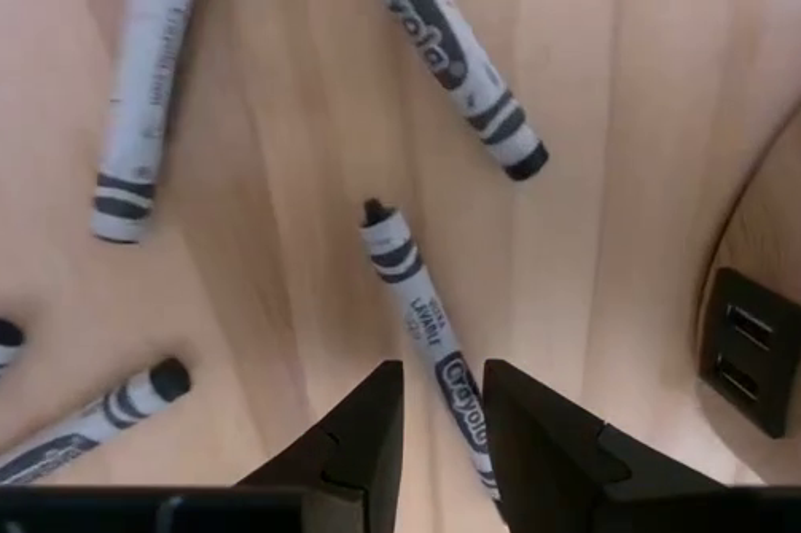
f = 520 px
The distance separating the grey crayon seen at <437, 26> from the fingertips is 7cm.
